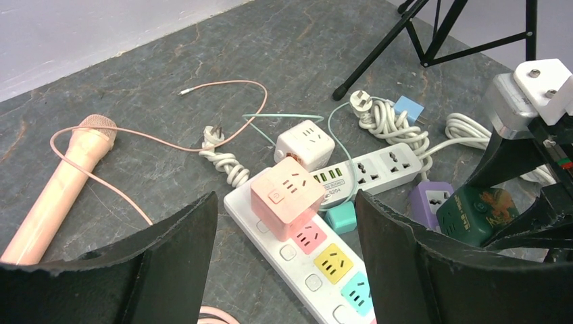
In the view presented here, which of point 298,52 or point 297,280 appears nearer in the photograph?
point 297,280

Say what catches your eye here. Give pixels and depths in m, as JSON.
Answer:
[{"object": "teal plug", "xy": [340, 217], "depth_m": 0.346}, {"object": "pink cube", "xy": [283, 192], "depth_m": 0.302}, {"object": "white strip", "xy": [297, 262], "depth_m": 0.322}]

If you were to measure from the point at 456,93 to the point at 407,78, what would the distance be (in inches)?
3.70

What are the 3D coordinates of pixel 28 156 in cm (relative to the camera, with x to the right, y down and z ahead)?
(-36.0, -0.9, 39.7)

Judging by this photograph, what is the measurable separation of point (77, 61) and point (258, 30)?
0.33 metres

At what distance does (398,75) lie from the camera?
1.836 ft

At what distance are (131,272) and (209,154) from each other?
339mm

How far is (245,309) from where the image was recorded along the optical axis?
32.0cm

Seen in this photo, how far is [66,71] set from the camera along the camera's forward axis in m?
0.49

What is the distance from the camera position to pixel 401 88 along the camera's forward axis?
1.778ft

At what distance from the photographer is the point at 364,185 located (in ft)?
1.24

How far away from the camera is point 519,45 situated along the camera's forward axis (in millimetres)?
606

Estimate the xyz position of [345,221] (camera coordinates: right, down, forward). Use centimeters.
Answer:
(6.4, 6.9, 34.3)

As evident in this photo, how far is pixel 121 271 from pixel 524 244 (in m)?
0.33

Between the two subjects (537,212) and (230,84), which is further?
(230,84)

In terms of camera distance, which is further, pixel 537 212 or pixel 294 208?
pixel 294 208

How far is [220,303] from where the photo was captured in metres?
0.32

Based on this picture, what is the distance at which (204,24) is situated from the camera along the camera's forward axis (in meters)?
0.59
